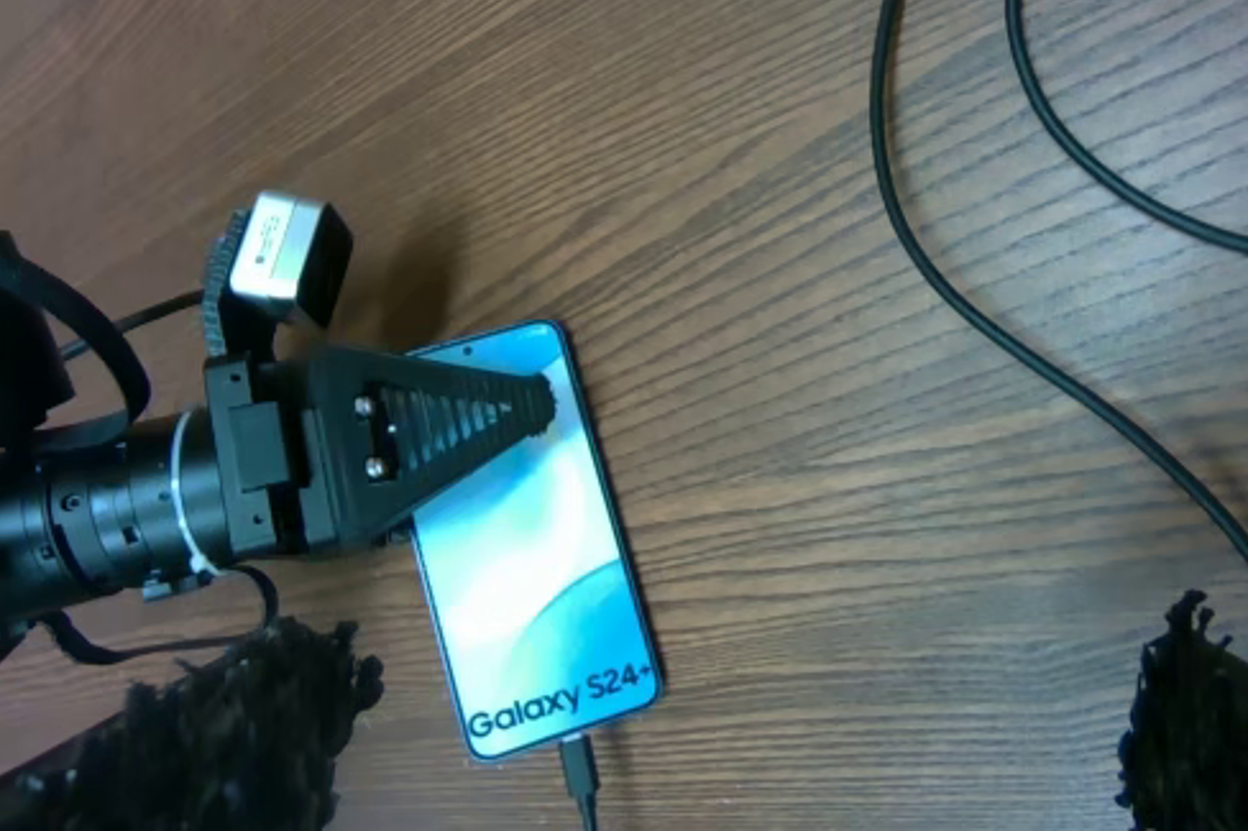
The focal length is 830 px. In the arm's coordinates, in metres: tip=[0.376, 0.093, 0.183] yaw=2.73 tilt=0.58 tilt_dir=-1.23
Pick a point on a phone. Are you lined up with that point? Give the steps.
Phone: at (520, 545)
Where the gripper would land: (996, 465)
Gap right in the image ≈ -0.179 m
Gap up in the image ≈ -0.040 m
Image right, in the arm's axes = (cos(yaw), sin(yaw)) = (cos(2.73), sin(2.73)) = (-0.916, 0.400)
Image up, in the arm's axes = (-sin(yaw), cos(yaw)) = (-0.400, -0.916)
Move = gap right × image right + gap up × image up = -0.179 × (-0.916, 0.400) + (-0.040) × (-0.400, -0.916) = (0.180, -0.035) m
New position = tip + move = (0.376, 0.093) + (0.180, -0.035) = (0.556, 0.058) m
Distance to move = √(0.180² + (-0.035)²) = 0.183 m
Lined up (within 0.02 m)? 0.183 ≥ 0.02, so no
